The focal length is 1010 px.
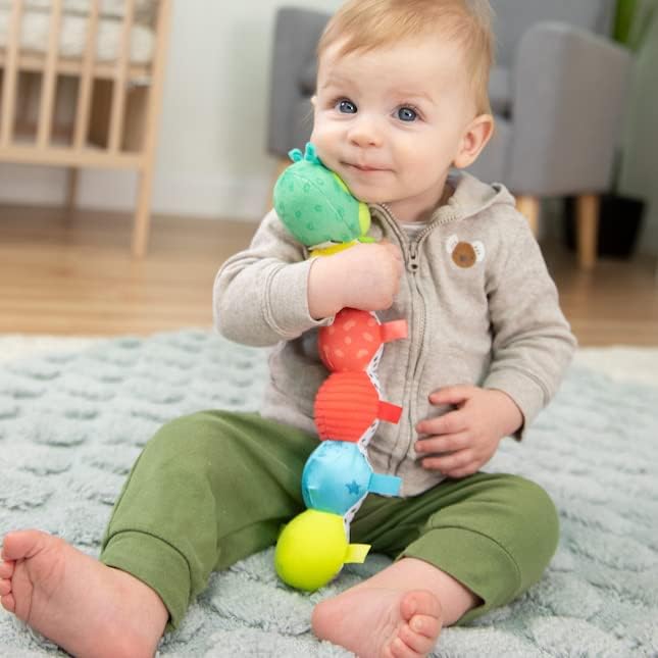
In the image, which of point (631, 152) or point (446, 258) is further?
point (631, 152)

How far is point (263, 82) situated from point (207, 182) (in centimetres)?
33

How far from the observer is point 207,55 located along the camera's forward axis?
2.84m

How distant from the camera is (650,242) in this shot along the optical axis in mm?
3197

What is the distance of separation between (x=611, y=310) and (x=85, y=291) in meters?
1.07

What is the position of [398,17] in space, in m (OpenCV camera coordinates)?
(0.05, -0.23, 0.76)

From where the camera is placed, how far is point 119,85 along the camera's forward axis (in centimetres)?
211

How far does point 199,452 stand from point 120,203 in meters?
2.18

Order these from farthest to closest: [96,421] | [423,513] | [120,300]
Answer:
[120,300], [96,421], [423,513]

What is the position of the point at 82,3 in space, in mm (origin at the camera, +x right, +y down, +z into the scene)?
(-513, -677, 2107)

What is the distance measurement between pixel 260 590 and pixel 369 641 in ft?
0.41

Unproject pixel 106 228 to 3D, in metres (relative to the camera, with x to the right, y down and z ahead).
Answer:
(-0.54, -0.25, 2.46)

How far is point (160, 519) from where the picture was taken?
673mm

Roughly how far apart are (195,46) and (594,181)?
1.15 meters

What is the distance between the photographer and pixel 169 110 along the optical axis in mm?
2836

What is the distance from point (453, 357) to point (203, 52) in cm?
220

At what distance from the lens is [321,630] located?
0.65 m

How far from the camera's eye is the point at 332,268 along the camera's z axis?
729 millimetres

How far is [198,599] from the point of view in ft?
2.33

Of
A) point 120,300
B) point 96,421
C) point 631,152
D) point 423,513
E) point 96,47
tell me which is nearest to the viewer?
point 423,513

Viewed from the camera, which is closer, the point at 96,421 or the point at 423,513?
the point at 423,513

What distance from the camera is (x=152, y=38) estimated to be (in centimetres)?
215

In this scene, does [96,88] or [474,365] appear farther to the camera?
[96,88]
